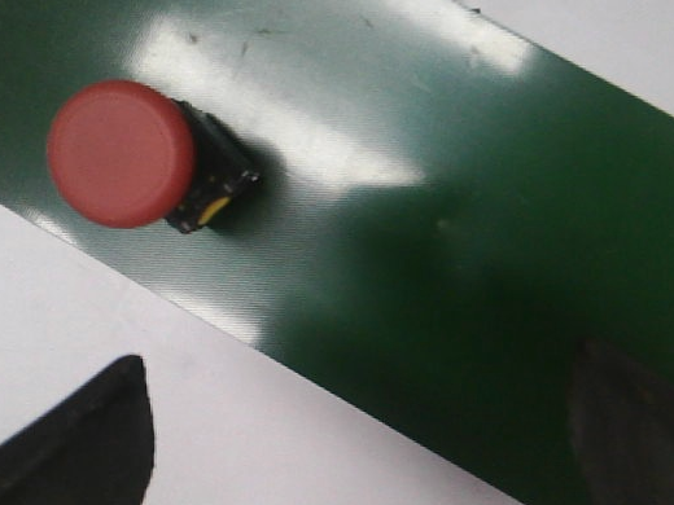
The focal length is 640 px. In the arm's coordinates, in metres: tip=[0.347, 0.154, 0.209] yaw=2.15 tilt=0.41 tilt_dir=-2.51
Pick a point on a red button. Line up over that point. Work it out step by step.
Red button: at (119, 144)
Where the gripper would land: (375, 326)
Offset right in the image ~ -0.064 m
Offset up in the image ~ 0.056 m
Image right, in the arm's axes = (cos(yaw), sin(yaw)) = (cos(2.15), sin(2.15)) = (-0.547, 0.837)
Image up, in the arm's axes = (-sin(yaw), cos(yaw)) = (-0.837, -0.547)
Move = offset right * image right + offset up * image up = -0.064 * (-0.547, 0.837) + 0.056 * (-0.837, -0.547) = (-0.012, -0.084) m
Target = tip + move = (0.347, 0.154) + (-0.012, -0.084) = (0.335, 0.070) m
Distance to move = sqrt((-0.012)**2 + (-0.084)**2) = 0.085 m
Lined up before the move (within 0.02 m)? 0.085 >= 0.02, so no
